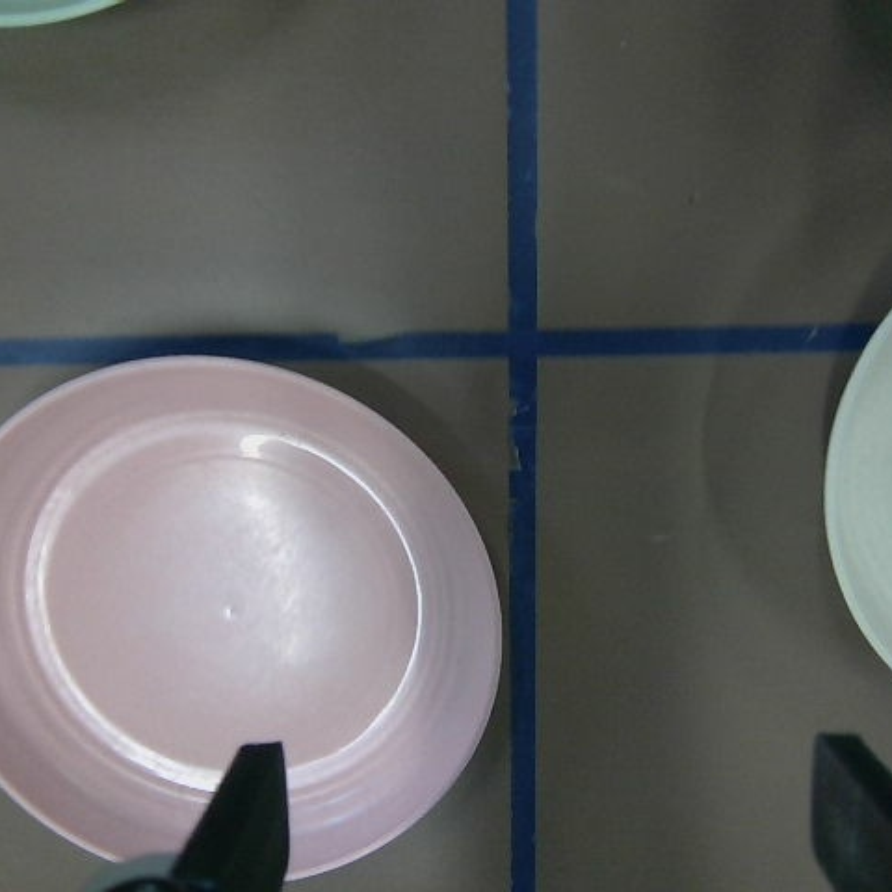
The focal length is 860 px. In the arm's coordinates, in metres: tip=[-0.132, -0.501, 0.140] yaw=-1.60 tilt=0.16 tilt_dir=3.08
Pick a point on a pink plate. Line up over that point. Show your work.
Pink plate: pixel (214, 616)
Where the gripper would land: (514, 505)
Error right in the picture ≈ -0.107 m
Error up in the picture ≈ -0.039 m
Picture right, in the arm's axes = (cos(yaw), sin(yaw)) = (cos(-1.60), sin(-1.60)) = (-0.029, -1.000)
Picture up, in the arm's axes = (-sin(yaw), cos(yaw)) = (1.000, -0.029)
Move = error right × picture right + error up × picture up = -0.107 × (-0.029, -1.000) + (-0.039) × (1.000, -0.029) = (-0.036, 0.108) m
New position = tip + move = (-0.132, -0.501) + (-0.036, 0.108) = (-0.168, -0.393) m
Distance to move = √((-0.036)² + 0.108²) = 0.114 m
Lined up already (within 0.02 m)? 0.114 ≥ 0.02, so no
